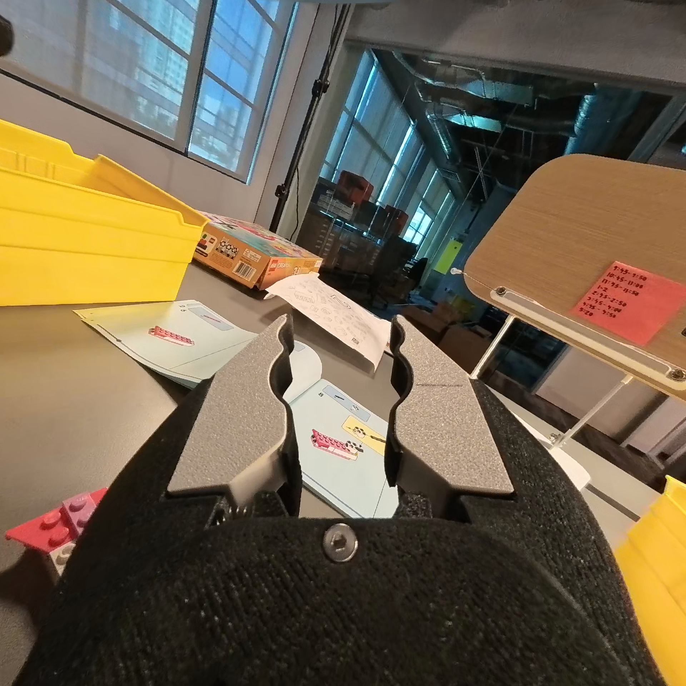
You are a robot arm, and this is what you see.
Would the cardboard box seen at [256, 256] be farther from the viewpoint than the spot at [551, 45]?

No.

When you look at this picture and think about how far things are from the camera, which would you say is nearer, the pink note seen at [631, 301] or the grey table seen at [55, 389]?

The grey table, I think.

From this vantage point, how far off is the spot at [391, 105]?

Looks like 4475 mm.

